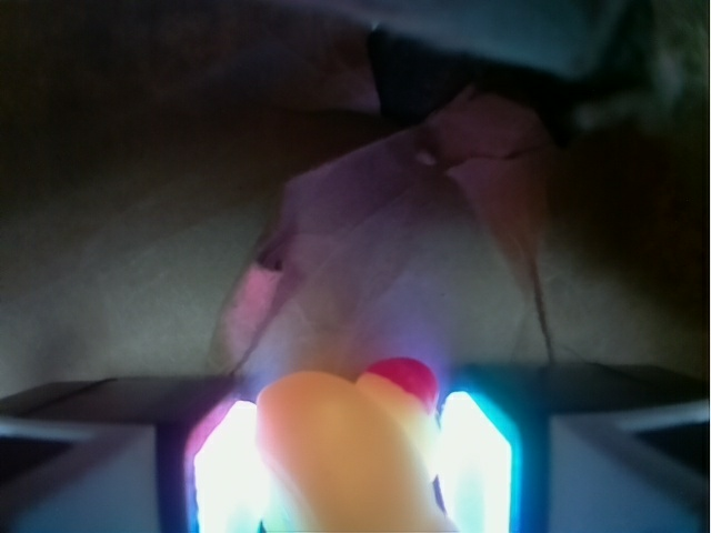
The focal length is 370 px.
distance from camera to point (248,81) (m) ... 0.068
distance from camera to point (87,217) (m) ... 0.066
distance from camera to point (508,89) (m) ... 0.066
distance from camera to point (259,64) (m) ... 0.067
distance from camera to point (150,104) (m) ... 0.066
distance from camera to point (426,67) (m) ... 0.066
